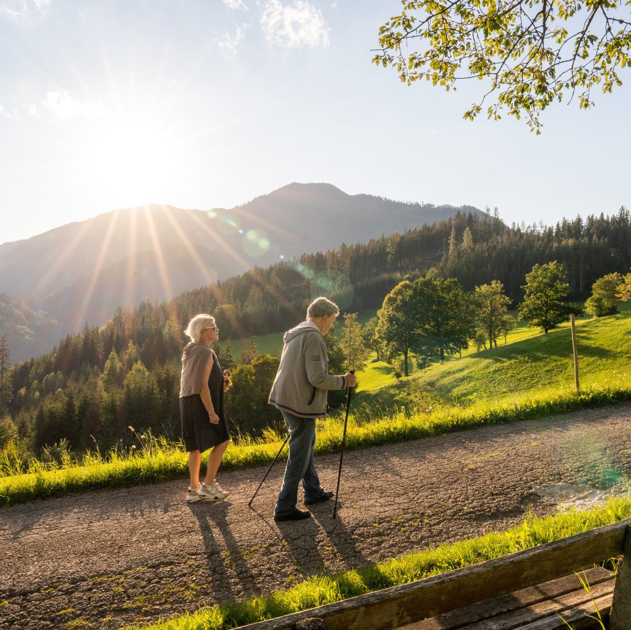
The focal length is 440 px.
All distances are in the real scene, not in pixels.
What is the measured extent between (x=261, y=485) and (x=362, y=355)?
57.7m

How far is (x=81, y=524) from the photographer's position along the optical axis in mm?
5473

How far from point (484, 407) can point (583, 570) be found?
23.9 feet

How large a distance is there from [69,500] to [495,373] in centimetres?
2996

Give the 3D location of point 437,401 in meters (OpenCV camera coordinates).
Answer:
(7.96, 5.66, 28.73)

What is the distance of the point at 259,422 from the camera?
42.8m

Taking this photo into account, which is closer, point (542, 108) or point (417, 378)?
point (542, 108)

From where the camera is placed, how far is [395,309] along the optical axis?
178 ft

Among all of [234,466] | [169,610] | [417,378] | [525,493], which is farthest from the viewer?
[417,378]

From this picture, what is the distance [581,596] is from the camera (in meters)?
2.74

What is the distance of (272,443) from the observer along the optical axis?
8945 mm

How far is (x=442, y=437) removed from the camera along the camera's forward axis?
8672 mm

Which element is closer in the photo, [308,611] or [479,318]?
[308,611]

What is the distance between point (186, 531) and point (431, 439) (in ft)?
16.8

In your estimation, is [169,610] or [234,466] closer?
[169,610]

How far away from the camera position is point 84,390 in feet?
211

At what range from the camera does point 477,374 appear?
32.5m

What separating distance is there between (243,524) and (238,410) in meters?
39.3

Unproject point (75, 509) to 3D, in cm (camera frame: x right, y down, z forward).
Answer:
(-328, 266, 602)

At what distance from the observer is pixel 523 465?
6.63 metres

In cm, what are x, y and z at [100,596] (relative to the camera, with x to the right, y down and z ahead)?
(-191, 250, 391)

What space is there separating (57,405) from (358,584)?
68.4 m

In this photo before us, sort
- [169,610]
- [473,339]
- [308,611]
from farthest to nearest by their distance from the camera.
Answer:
[473,339] > [169,610] > [308,611]
